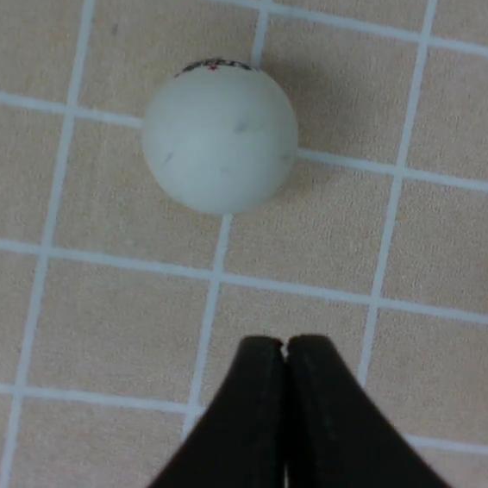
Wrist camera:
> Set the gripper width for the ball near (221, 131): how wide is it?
Roughly 3.8 centimetres.
